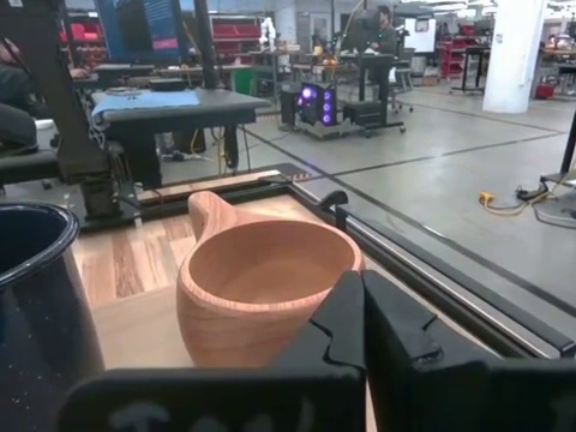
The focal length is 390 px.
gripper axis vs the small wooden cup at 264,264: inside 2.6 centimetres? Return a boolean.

False

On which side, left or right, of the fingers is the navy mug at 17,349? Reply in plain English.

The navy mug at 17,349 is positioned to the gripper's left.

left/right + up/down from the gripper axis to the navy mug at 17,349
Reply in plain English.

Aligning the claw with the navy mug at 17,349 in the tool frame takes 123 millimetres to the left and 41 millimetres down.

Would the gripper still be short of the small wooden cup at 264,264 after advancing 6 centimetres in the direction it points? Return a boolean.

True

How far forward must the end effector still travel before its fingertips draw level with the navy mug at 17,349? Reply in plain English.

For the fingertips to be even with the navy mug at 17,349, the arm must advance 21 millimetres.

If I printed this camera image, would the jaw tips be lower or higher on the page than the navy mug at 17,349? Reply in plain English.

The jaw tips are higher in the camera image.

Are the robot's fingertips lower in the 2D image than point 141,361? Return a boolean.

False.

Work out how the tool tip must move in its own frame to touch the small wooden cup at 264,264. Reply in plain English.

In the end effector's own frame, reaching the small wooden cup at 264,264 takes a move of 42 millimetres to the left, 49 millimetres down and 105 millimetres forward.

